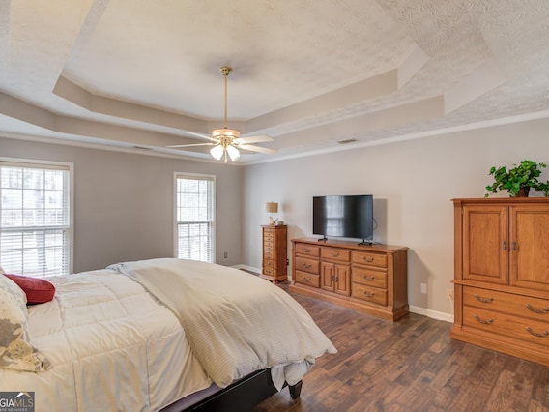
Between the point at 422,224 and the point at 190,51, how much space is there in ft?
11.3

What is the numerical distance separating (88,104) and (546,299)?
17.3 feet

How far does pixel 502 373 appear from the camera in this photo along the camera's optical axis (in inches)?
96.9

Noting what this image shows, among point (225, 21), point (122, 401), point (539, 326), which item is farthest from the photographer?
point (539, 326)

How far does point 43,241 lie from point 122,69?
2.94 meters

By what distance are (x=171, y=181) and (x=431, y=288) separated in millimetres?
4635

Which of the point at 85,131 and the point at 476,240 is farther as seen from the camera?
the point at 85,131

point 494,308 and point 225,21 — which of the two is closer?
point 225,21

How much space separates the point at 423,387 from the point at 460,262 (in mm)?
1438

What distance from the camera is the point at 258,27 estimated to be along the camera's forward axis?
7.22 ft

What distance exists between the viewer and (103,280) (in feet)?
8.73

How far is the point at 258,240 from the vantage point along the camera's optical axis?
6231 mm

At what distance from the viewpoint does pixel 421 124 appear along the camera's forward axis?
342cm

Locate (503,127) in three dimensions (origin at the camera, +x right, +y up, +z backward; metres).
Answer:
(2.61, 0.90, -3.20)

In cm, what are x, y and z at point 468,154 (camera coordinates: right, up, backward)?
(238, 63, -344)

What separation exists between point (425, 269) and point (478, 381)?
1.60m

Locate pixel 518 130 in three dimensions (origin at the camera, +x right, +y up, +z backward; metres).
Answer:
(2.71, 0.84, -3.11)

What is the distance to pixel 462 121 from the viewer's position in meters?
3.30

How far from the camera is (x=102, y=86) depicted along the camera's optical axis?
330cm

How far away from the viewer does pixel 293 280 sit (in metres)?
4.93

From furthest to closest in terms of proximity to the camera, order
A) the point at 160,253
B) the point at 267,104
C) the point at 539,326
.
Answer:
the point at 160,253
the point at 267,104
the point at 539,326

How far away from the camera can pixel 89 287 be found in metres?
2.49

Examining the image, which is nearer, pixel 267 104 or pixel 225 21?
pixel 225 21
